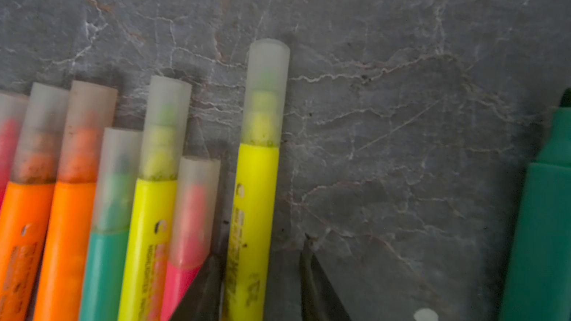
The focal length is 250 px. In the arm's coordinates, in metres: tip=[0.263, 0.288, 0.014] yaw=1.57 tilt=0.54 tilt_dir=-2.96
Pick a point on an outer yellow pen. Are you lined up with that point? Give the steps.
Outer yellow pen: pixel (253, 218)
Going straight down, the gripper lands at: (255, 266)
Error right in the image: about 0.000 m
Error up in the image: about 0.020 m
Image right, in the arm's axes = (cos(yaw), sin(yaw)) = (cos(1.57), sin(1.57)) = (0.001, 1.000)
Image up, in the arm's axes = (-sin(yaw), cos(yaw)) = (-1.000, 0.001)
Move = error right * image right + error up * image up = 0.000 * (0.001, 1.000) + 0.020 * (-1.000, 0.001) = (-0.020, 0.000) m
Goal = tip + move = (0.263, 0.288) + (-0.020, 0.000) = (0.243, 0.288) m
Length of the move = sqrt((-0.020)^2 + 0.000^2) = 0.02000 m
Lined up (within 0.02 m)? 0.02000 >= 0.02, so no
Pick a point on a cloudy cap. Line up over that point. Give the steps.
Cloudy cap: pixel (164, 112)
Going straight down, the gripper lands at: (255, 266)
Error right in the image: about -0.032 m
Error up in the image: about 0.055 m
Image right, in the arm's axes = (cos(yaw), sin(yaw)) = (cos(1.57), sin(1.57)) = (0.001, 1.000)
Image up, in the arm's axes = (-sin(yaw), cos(yaw)) = (-1.000, 0.001)
Move = error right * image right + error up * image up = -0.032 * (0.001, 1.000) + 0.055 * (-1.000, 0.001) = (-0.055, -0.032) m
Goal = tip + move = (0.263, 0.288) + (-0.055, -0.032) = (0.208, 0.256) m
Length of the move = sqrt((-0.055)^2 + (-0.032)^2) = 0.064 m
Already lined up (within 0.02 m)? 0.064 >= 0.02, so no
